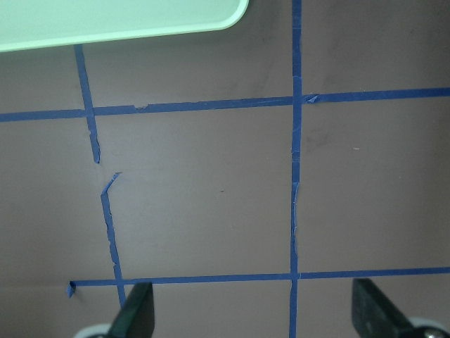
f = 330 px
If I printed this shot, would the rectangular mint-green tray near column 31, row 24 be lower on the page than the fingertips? No.
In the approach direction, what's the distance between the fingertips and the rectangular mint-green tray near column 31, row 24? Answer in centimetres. The rectangular mint-green tray near column 31, row 24 is 21.2 centimetres ahead.
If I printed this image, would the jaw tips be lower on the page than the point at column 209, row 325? No.
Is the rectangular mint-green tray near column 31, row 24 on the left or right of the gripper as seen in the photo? For the rectangular mint-green tray near column 31, row 24, it's left.
